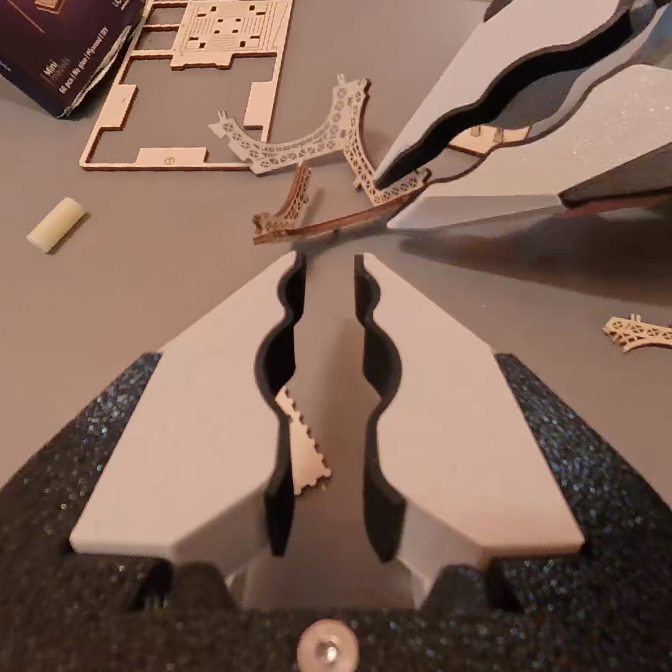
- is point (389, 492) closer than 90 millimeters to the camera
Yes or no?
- yes
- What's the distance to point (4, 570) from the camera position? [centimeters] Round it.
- 6 centimeters
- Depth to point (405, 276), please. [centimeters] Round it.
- 20 centimeters
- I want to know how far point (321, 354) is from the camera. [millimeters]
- 185 millimeters
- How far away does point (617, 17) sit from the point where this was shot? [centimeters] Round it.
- 13 centimeters
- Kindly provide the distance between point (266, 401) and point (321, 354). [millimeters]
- 100 millimeters
